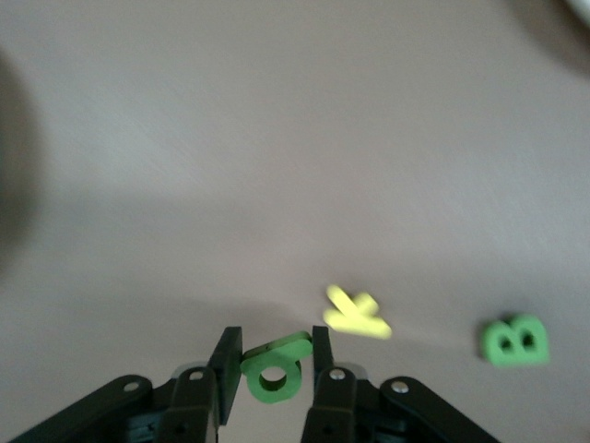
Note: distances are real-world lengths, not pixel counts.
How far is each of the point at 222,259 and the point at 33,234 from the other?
114 mm

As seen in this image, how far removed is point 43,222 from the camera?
0.21m

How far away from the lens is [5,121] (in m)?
0.21

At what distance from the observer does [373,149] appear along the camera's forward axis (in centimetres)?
19.8

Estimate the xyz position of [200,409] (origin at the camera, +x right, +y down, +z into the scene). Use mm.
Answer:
(-25, 48, 93)

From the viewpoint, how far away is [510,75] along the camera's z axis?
0.633 ft

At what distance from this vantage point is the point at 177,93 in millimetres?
203

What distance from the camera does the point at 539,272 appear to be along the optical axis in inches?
7.69

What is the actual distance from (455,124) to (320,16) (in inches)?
3.78

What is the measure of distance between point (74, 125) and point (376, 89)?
0.17 metres

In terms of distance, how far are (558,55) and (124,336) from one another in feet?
0.95

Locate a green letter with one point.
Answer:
(273, 372)

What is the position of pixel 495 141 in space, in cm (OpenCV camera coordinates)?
(10.8, -4.6, 19.4)

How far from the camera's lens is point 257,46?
20.0cm

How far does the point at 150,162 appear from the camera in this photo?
0.672ft
